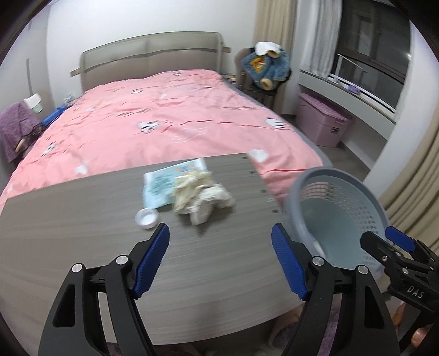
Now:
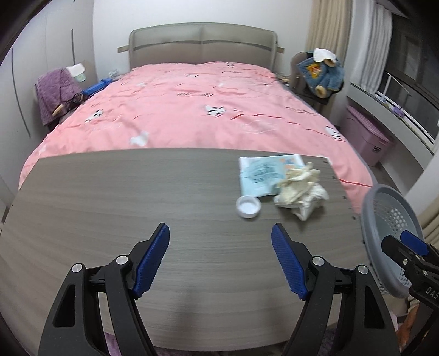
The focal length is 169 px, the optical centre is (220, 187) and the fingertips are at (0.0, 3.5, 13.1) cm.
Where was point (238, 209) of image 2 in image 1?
[137, 222]
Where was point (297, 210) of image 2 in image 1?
[190, 215]
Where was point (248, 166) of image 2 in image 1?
[151, 180]
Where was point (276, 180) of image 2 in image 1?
[170, 189]
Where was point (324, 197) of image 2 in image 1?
[219, 198]
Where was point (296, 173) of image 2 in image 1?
[182, 180]
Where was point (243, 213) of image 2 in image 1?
[141, 225]
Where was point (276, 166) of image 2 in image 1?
[172, 176]
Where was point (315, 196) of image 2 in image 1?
[205, 199]
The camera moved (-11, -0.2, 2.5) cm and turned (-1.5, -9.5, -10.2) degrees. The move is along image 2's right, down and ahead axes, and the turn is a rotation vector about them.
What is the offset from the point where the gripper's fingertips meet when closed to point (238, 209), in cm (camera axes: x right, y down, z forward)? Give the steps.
Match in image 1: (137, 222)
Lens distortion: too large to triangulate
Depth by eye ≈ 21.5 cm
Right of the camera = (x − centre x) × depth ÷ focal length = (238 − 220) × 21.5 ÷ 169 = 2.3 cm
Down from the camera = (y − centre y) × depth ÷ focal length = (209 − 187) × 21.5 ÷ 169 = 2.8 cm
Offset = (right, down, depth) − fingertips = (2.3, 2.8, 21.5) − (0.0, 3.5, 13.1) = (2.3, -0.7, 8.4) cm
Between the fingers? no
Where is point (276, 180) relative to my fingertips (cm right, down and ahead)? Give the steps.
Match in image 1: (170, 189)
Lens distortion: small
Without the rotation = (170, 189) rotated by (1.5, 9.5, 10.2) degrees = (200, 178)
Shift in x = 200 − 276 = -76 px
Pixels from centre = 200 − 220 = -20 px
Depth = (focal length × move right − pixels from centre × move ahead) ÷ shift = (169 × (-11) − (-20) × 2.5) ÷ (-76) = (-1859 − (-50)) ÷ (-76) = -1809 ÷ (-76) = 23.8 cm
Right of the camera ≈ 8.3 cm
Down from the camera ≈ -1.0 cm
Offset = (right, down, depth) − fingertips = (8.3, -1.0, 23.8) − (0.0, 3.5, 13.1) = (8.3, -4.5, 10.7) cm
Between the fingers? no
